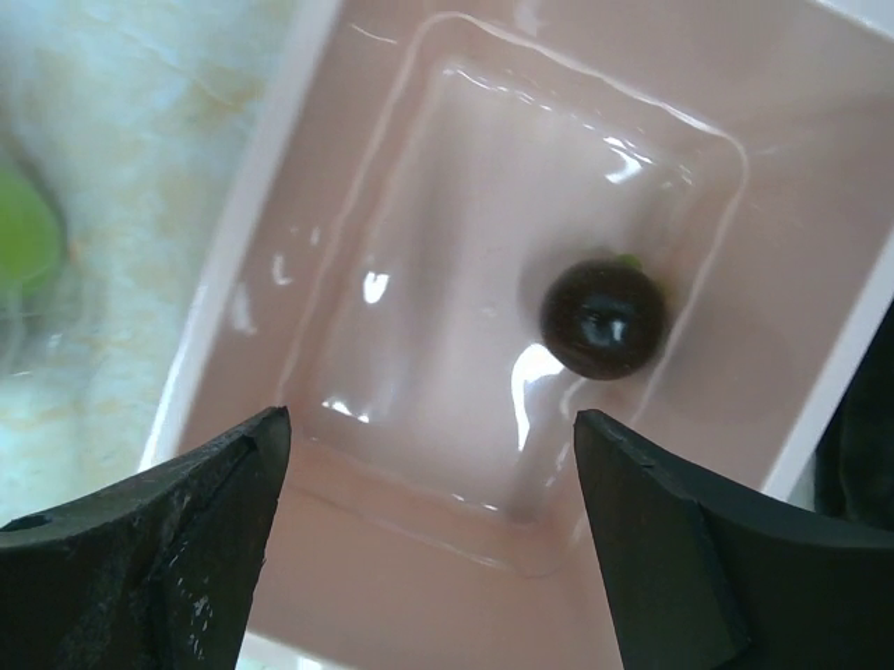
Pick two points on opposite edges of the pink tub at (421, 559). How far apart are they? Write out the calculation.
True size ~ 24.0 cm
Opposite edges: (186, 335), (869, 335)
Size in the image = 869 - 186 = 683 px
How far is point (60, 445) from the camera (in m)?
0.334
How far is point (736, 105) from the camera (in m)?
0.254
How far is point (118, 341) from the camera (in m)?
0.325
